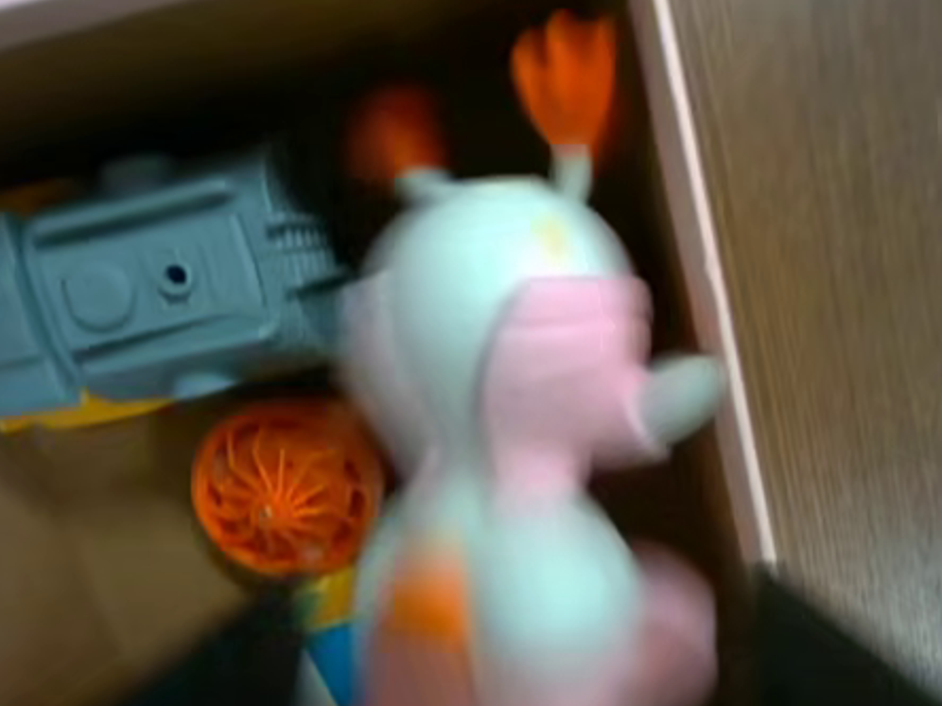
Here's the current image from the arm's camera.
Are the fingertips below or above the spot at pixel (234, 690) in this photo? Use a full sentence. In the photo, the fingertips are above the spot at pixel (234, 690).
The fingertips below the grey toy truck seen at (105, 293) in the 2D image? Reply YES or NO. YES.
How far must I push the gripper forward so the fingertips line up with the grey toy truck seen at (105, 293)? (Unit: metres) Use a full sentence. The approach depth from the fingertips to the grey toy truck seen at (105, 293) is about 0.048 metres.
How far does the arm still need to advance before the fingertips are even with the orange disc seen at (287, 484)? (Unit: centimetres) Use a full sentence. The remaining forward travel before the fingers are even with the orange disc seen at (287, 484) is 7.7 centimetres.
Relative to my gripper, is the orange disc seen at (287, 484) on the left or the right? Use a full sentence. To bring the tool in line with the orange disc seen at (287, 484), nudge it left.
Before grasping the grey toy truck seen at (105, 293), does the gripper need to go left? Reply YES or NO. YES.
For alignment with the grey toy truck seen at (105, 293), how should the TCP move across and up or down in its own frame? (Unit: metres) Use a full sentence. It's 0.078 metres left and 0.027 metres up in the gripper's frame.
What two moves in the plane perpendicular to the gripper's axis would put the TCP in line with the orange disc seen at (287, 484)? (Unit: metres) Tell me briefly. Shift 0.064 metres left and 0.037 metres down.
